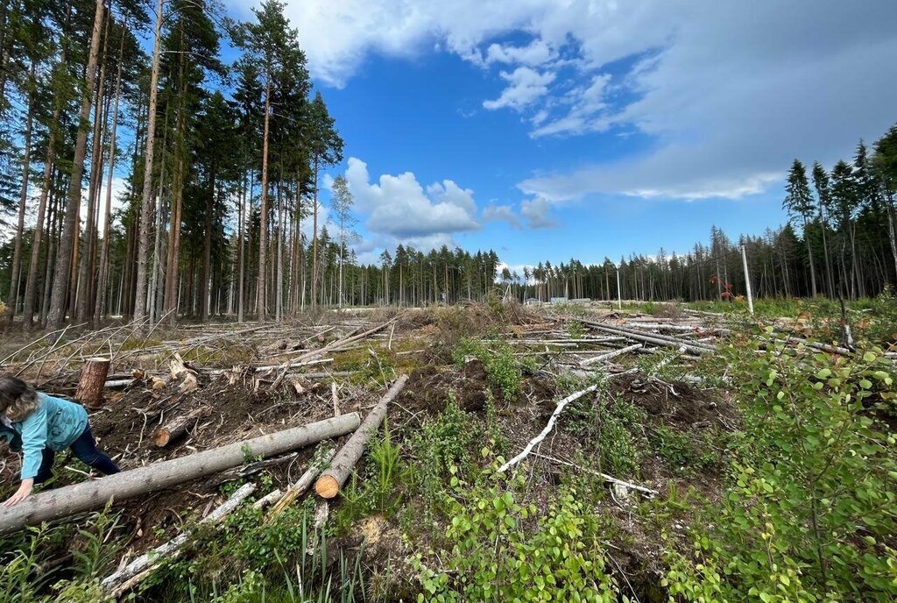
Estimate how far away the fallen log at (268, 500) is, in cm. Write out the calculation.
Edges: (253, 508), (283, 491)
True span ≈ 35.2 cm
Span in the image = √((283 − 253)² + (508 − 491)²) = 34 px
Focal length ≈ 340 px
Distance from the camera = focal length × true span / span in the image = 340 × 35.2 / 34 = 352.0 cm
